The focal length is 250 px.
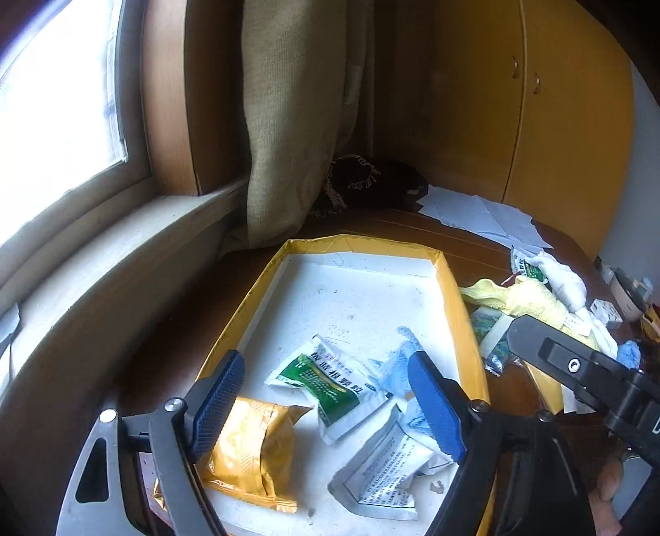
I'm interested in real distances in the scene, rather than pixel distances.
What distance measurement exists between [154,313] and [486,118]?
0.779m

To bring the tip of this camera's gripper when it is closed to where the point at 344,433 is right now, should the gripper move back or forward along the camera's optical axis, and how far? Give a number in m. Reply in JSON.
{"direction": "forward", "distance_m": 0.026}

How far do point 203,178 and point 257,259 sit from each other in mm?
129

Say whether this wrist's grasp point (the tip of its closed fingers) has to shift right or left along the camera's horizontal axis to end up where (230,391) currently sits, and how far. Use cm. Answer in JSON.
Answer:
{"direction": "left", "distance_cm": 3.9}

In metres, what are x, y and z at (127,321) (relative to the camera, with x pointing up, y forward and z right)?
(-0.038, 0.199, -0.202)

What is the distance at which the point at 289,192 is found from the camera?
0.298m

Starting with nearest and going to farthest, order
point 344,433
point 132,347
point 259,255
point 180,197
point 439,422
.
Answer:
point 439,422 → point 344,433 → point 132,347 → point 180,197 → point 259,255

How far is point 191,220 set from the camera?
0.237 meters

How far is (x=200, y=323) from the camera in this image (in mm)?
241

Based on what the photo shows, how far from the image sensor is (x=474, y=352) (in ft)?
0.534

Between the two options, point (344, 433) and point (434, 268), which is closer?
point (344, 433)

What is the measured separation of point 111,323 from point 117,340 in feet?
0.067

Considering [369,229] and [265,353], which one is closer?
[265,353]

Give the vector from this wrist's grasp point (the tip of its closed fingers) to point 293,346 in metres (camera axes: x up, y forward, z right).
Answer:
(-0.021, 0.088, -0.028)

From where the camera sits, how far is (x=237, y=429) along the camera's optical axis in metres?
0.130

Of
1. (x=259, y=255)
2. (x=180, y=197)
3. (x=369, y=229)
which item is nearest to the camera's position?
(x=180, y=197)

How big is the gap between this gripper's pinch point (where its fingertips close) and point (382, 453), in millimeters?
85

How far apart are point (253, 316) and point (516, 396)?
263mm

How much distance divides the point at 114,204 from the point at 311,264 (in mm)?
272

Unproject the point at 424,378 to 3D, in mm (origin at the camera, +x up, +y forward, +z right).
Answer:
(-38, 93, 40)

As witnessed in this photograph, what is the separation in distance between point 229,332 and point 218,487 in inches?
4.63

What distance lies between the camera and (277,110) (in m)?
0.224

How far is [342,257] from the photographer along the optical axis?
0.296 m

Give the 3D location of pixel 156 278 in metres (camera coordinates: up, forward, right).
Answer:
(0.005, 0.233, -0.184)

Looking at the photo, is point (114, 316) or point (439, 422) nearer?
point (439, 422)

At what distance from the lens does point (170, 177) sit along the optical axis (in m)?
0.259

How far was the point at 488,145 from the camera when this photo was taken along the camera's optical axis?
0.485m
